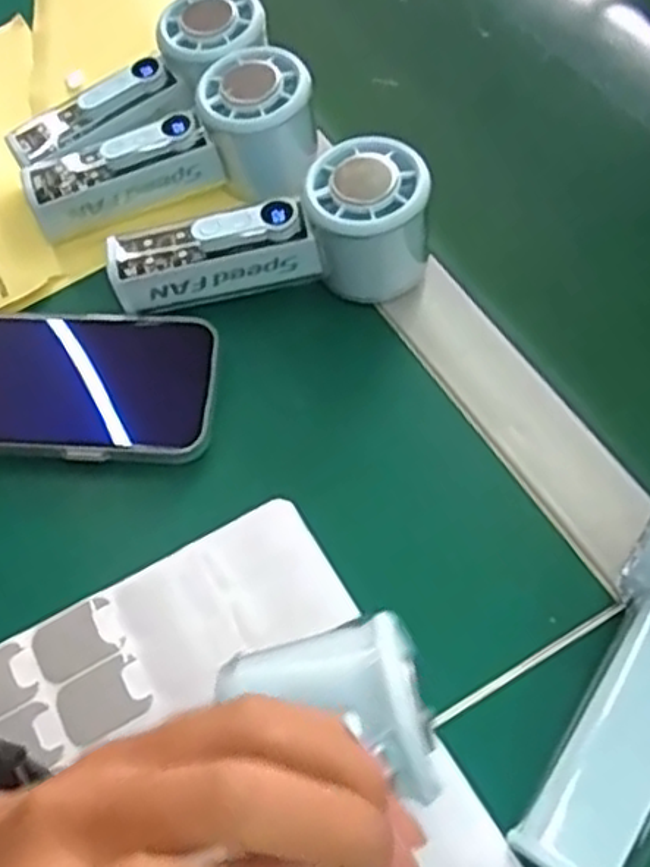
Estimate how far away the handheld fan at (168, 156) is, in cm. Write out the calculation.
Endpoints: (22, 171), (313, 113)
Actual size ≈ 15.4 cm
Size in pixels = √((313 − 22)² + (171 − 113)²) = 297 px
Focal length ≈ 890 px
Depth = focal length × actual size / size in pixels = 890 × 15.4 / 297 = 46.1 cm
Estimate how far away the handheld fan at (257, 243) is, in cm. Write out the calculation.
Endpoints: (106, 241), (427, 227)
Actual size ≈ 15.4 cm
Size in pixels = √((427 − 106)² + (241 − 227)²) = 321 px
Depth = focal length × actual size / size in pixels = 890 × 15.4 / 321 = 42.7 cm
